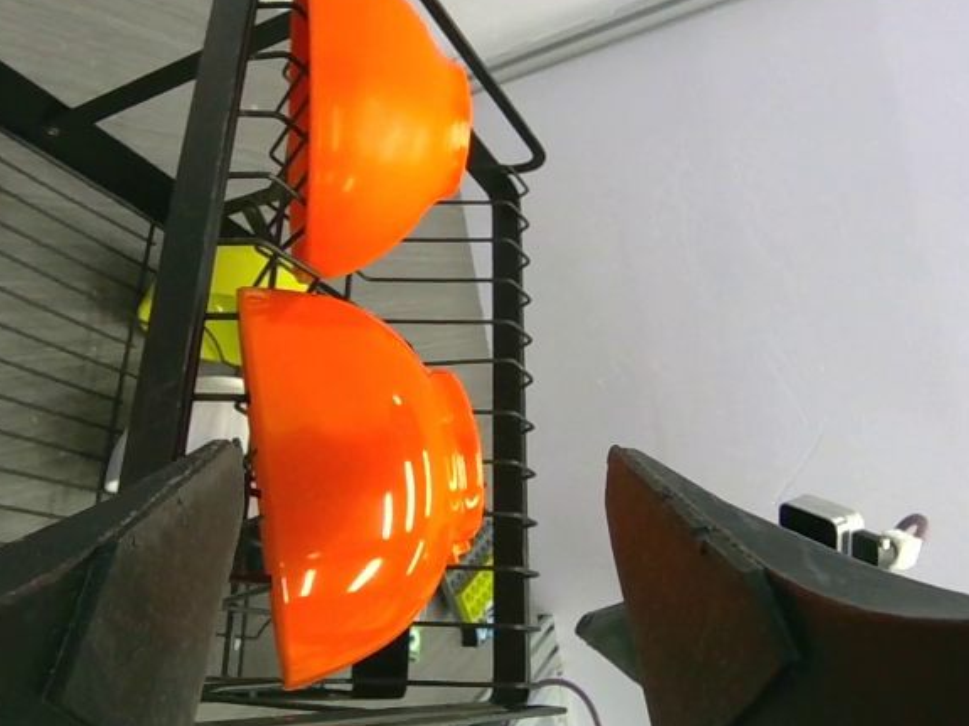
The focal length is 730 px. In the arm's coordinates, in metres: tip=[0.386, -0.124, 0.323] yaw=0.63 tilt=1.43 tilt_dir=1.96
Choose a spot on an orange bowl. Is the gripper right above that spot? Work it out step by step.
Orange bowl: at (351, 445)
Where the gripper would land: (305, 465)
Gap right in the image ≈ 0.010 m
Gap up in the image ≈ 0.007 m
Image right, in the arm's axes = (cos(yaw), sin(yaw)) = (cos(0.63), sin(0.63)) = (0.808, 0.589)
Image up, in the arm's axes = (-sin(yaw), cos(yaw)) = (-0.589, 0.808)
Move = gap right × image right + gap up × image up = 0.010 × (0.808, 0.589) + 0.007 × (-0.589, 0.808) = (0.004, 0.012) m
New position = tip + move = (0.386, -0.124) + (0.004, 0.012) = (0.390, -0.112) m
Length of the move = √(0.004² + 0.012²) = 0.013 m
Lined up (within 0.02 m)? 0.013 < 0.02, so yes
